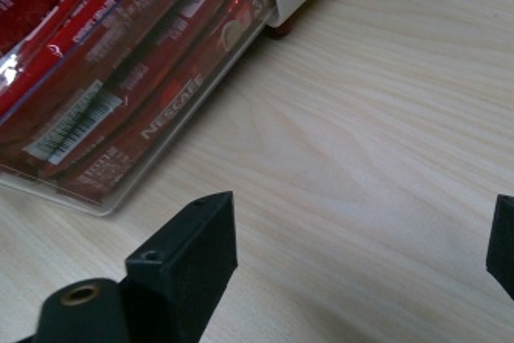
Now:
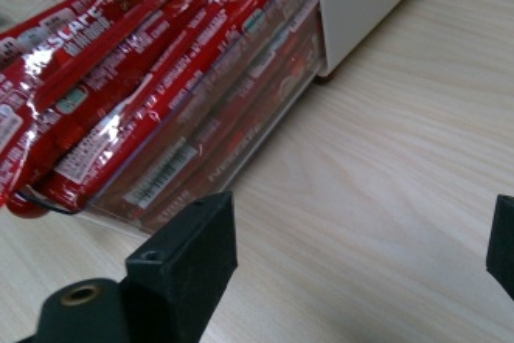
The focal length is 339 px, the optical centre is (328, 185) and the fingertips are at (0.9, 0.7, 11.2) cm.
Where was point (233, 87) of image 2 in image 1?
[162, 27]
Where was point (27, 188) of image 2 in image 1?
out of view
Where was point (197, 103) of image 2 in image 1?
[112, 38]
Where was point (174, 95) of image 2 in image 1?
[80, 27]
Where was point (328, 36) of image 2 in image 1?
out of view
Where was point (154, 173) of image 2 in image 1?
[64, 121]
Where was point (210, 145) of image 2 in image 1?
[138, 94]
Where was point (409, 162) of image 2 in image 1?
[369, 117]
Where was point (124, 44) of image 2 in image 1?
out of view
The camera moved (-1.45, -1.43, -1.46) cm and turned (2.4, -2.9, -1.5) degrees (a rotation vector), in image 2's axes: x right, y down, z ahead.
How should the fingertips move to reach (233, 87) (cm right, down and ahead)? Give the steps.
In image 1: (162, 27)
Lens distortion: small
With the camera's turn undone = (162, 27) rotated by (-2.4, 2.9, 1.5) degrees = (189, 43)
Shift in x = 189 - 233 = -44 px
Pixels from centre = 189 - 328 = -139 px
Depth = (focal length * move right - pixels from centre * move ahead) / shift = (339 * (-1.45) - (-139) * (-1.46)) / (-44) = (-491.55 - 202.94) / (-44) = -694.49 / (-44) = 15.8 cm
Right of the camera = (x - centre x) * depth / focal length = (233 - 328) * 15.8 / 339 = -4.4 cm
Down from the camera = (y - centre y) * depth / focal length = (87 - 185) * 15.8 / 339 = -4.6 cm
From the fingertips = (right, down, depth) - fingertips = (-4.4, -4.6, 15.8) - (0.9, 0.7, 11.2) = (-5.3, -5.3, 4.6) cm
Between the fingers? no
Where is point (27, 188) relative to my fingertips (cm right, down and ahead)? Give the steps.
In image 1: out of view, so can't triangulate
Estimated depth ≈ 12.6 cm
Right of the camera = (x - centre x) * depth / focal length = (27 - 328) * 12.6 / 339 = -11.2 cm
Down from the camera = (y - centre y) * depth / focal length = (188 - 185) * 12.6 / 339 = 0.1 cm
From the fingertips = (right, down, depth) - fingertips = (-11.2, 0.1, 12.6) - (0.9, 0.7, 11.2) = (-12.1, -0.6, 1.4) cm
Between the fingers? no
